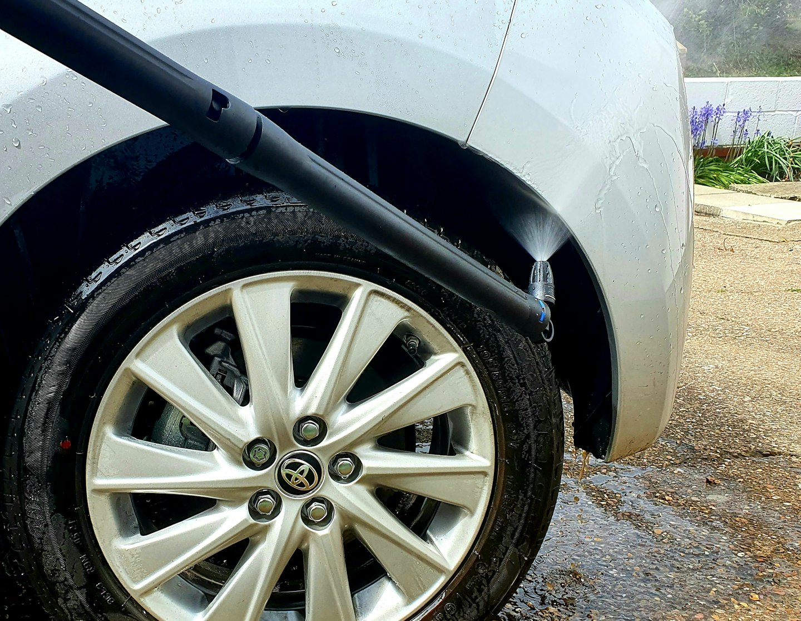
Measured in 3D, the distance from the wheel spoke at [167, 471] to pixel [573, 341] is 0.54 metres.
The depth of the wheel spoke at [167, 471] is 1.36 metres.
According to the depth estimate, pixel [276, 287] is 1.37 metres from the camera.
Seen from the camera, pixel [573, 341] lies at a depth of 1.56 metres.
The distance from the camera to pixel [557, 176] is 1.36 metres.
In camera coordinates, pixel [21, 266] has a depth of 1.37 metres.
